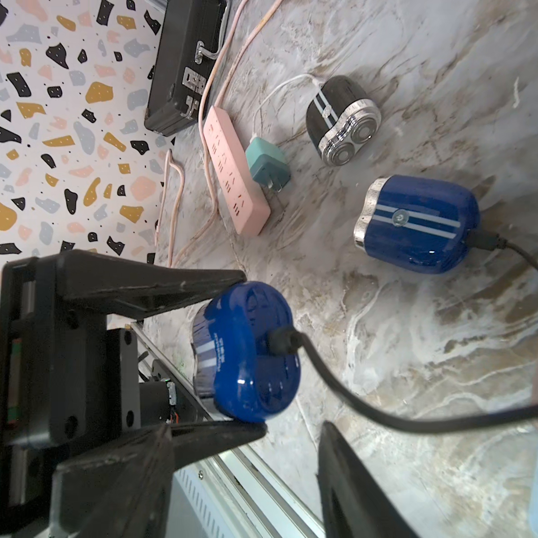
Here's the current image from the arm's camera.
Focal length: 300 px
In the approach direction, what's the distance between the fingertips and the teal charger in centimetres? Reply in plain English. Around 27.1 cm forward.
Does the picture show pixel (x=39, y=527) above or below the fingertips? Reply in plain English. Pixel (x=39, y=527) appears below the fingertips in the picture.
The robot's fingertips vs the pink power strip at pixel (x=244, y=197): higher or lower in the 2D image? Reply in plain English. In the 2D image, the robot's fingertips appear lower than the pink power strip at pixel (x=244, y=197).
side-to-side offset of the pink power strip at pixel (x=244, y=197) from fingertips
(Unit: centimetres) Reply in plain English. It's 0.4 cm to the left.
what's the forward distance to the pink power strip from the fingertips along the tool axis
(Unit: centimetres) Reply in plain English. That'd be 29.0 cm.
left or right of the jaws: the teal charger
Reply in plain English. Right, as far as I can tell.
